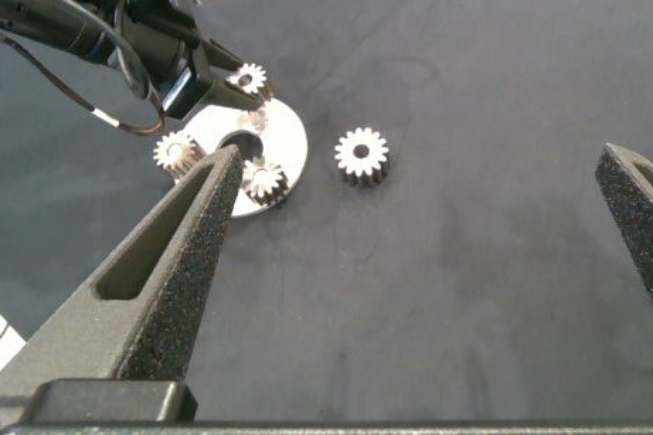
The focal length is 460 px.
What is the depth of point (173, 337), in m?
0.082
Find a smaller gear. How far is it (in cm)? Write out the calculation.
Location: (363, 152)
Opposite edges: (361, 129), (361, 184)
Size in pixels = 184 − 129 = 55 px
Real size ≈ 5.4 cm
Depth = focal length × real size / size in pixels = 460 × 5.4 / 55 = 45.2 cm
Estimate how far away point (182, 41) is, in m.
0.360
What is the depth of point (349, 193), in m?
0.451
